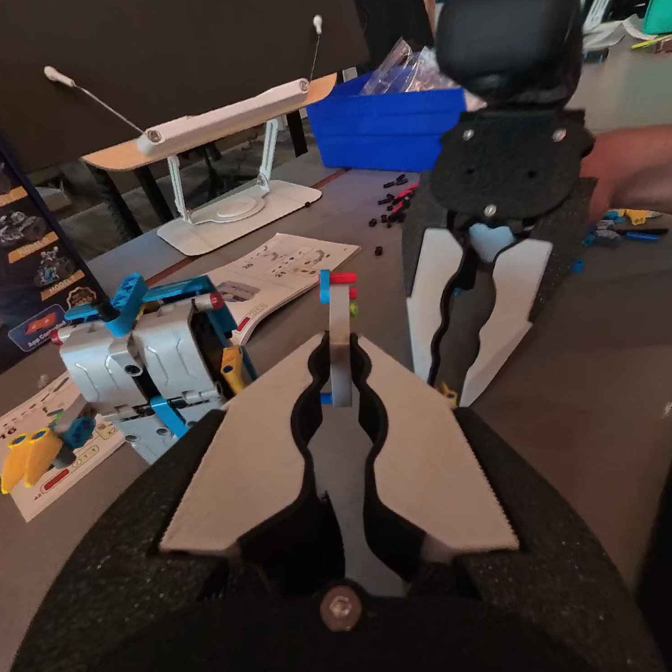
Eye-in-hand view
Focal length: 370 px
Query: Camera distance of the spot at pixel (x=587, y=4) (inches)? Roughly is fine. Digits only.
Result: 50
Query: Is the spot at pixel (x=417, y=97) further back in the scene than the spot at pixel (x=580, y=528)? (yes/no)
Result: Yes
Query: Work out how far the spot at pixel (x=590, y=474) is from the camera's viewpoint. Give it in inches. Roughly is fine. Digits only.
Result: 7
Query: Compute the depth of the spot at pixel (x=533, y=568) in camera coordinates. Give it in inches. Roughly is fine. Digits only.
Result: 2
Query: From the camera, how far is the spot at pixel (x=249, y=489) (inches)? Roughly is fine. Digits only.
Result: 3
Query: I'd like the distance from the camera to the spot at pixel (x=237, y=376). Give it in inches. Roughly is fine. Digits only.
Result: 7
